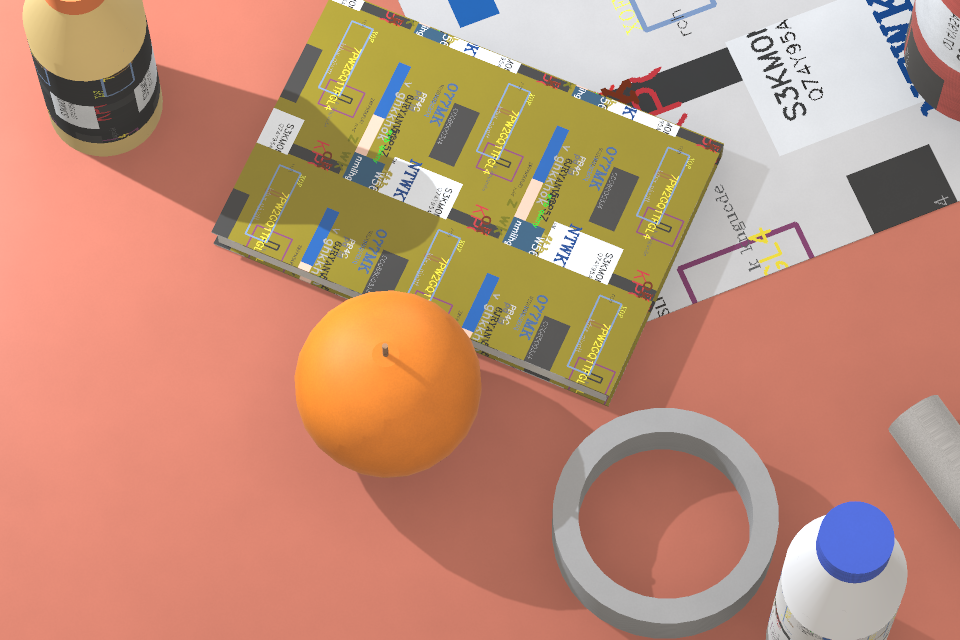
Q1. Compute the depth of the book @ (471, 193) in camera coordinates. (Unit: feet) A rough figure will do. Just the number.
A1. 5

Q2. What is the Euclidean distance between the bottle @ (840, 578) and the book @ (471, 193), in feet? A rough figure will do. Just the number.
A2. 1

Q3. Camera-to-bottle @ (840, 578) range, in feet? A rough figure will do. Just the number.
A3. 5

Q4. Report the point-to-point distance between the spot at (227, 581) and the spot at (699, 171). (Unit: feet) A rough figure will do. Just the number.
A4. 1

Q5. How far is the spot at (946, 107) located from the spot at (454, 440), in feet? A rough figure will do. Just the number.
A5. 1

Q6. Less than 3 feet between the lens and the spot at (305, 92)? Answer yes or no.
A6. no

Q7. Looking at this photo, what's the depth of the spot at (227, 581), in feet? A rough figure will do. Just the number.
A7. 5

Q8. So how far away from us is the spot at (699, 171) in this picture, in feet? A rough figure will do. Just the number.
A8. 5

